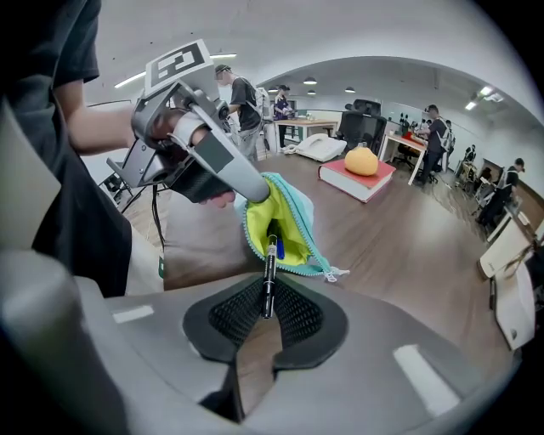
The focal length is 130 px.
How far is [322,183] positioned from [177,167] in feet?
1.250

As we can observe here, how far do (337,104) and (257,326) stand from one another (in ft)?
18.767

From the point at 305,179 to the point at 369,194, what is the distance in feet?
0.651

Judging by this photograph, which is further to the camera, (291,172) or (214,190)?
(291,172)

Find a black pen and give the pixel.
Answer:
(269, 275)

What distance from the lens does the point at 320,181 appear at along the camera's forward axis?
1.295ft

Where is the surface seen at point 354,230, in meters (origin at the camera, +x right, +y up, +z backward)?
(0.170, -0.038, -0.238)

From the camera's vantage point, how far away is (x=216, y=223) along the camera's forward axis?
281 mm

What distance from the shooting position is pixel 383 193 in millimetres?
328

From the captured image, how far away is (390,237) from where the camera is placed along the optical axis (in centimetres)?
21.2

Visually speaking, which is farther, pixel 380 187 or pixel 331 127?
pixel 331 127

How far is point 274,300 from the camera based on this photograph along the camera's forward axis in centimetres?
10.0

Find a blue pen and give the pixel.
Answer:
(280,248)

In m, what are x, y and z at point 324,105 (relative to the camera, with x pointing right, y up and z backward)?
(1.947, 4.019, -3.772)

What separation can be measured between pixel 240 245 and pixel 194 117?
0.682 feet

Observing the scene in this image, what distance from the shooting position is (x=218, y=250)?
0.228 metres

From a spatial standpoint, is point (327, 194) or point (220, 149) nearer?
point (220, 149)

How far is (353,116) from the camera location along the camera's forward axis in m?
1.164

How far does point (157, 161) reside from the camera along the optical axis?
9.8cm
